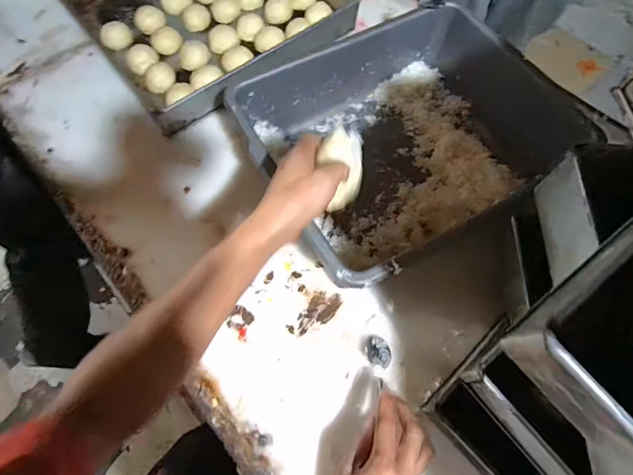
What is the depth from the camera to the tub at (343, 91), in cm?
56.6
